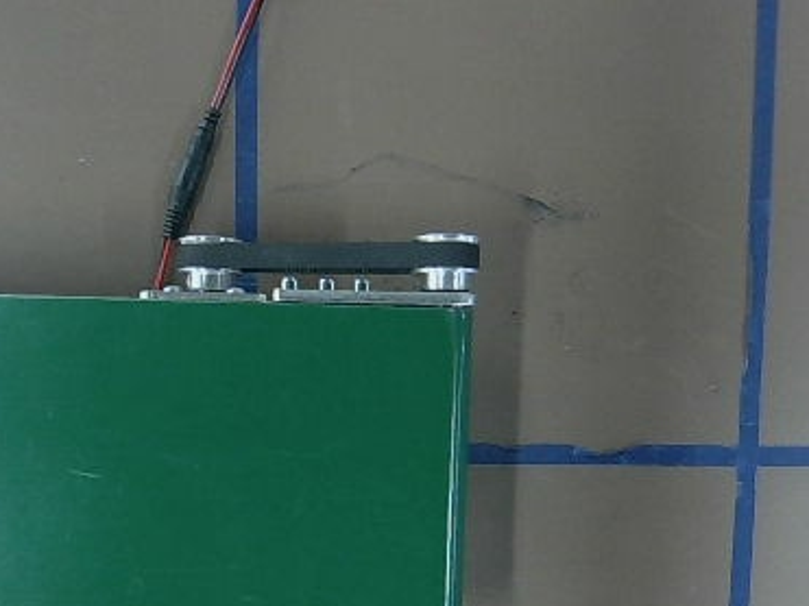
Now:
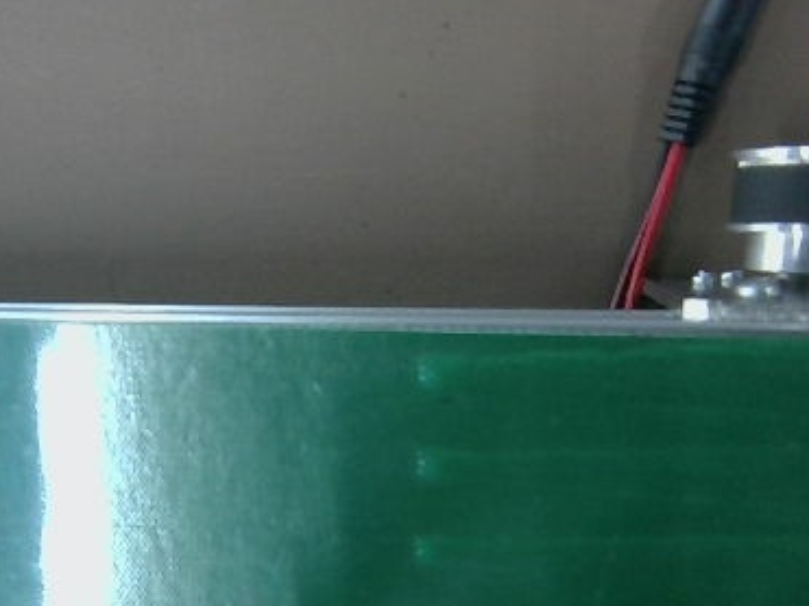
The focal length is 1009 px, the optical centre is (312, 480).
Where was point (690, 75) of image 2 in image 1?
[172, 207]
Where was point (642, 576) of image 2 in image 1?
[131, 408]
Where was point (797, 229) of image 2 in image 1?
[203, 270]
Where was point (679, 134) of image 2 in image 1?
[169, 233]
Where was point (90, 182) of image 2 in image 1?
out of view
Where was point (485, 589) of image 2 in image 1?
[65, 418]
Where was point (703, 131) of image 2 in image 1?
[184, 233]
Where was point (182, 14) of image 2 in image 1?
out of view
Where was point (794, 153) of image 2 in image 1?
[194, 238]
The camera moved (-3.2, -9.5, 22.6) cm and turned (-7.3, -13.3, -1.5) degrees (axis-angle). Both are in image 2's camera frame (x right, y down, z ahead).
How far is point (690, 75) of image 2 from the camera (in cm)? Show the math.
In image 1: (172, 207)
Lens distortion: small
Corrected for the turn = (172, 207) rotated by (7.3, 13.3, 1.5) degrees = (416, 64)
Parallax in x = 416 - 690 = -274 px
Pixels from centre = 416 - 312 = 104 px
Depth = (focal length * move right - pixels from centre * move ahead) / parallax = (1009 * (-3.2) - 104 * 22.6) / (-274) = (-3228.8 - 2350.4) / (-274) = -5579.2 / (-274) = 20.4 cm
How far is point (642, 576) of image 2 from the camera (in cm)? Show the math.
In image 1: (131, 408)
Lens distortion: small
Corrected for the turn = (131, 408) rotated by (7.3, 13.3, 1.5) degrees = (370, 277)
Parallax in y = 277 - 576 = -299 px
Pixels from centre = 277 - 480 = -203 px
Depth = (focal length * move down - pixels from centre * move ahead) / parallax = (1009 * (-9.5) - (-203) * 22.6) / (-299) = (-9585.5 - (-4587.8)) / (-299) = -4997.7 / (-299) = 16.7 cm
